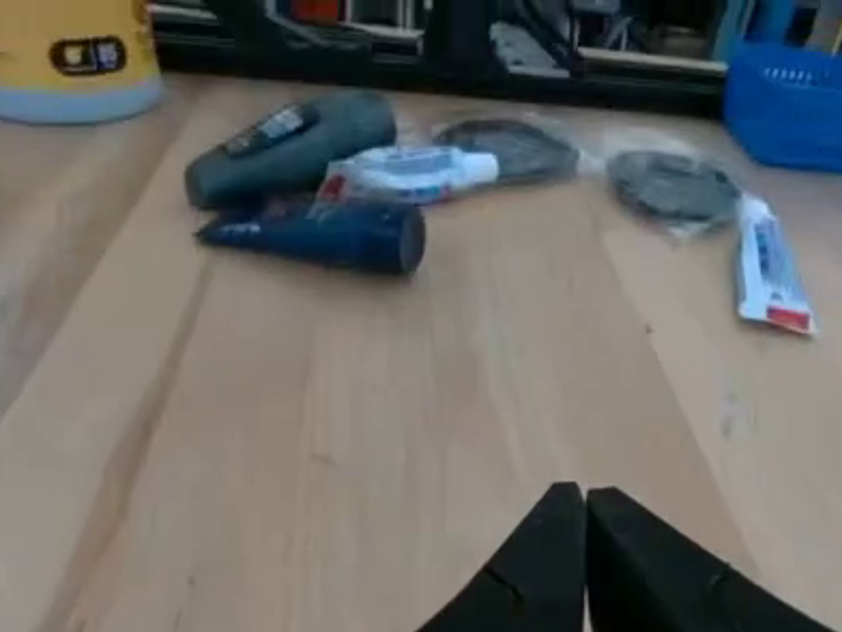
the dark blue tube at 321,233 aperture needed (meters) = 0.03
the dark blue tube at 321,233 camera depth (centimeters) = 31
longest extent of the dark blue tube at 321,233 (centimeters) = 10
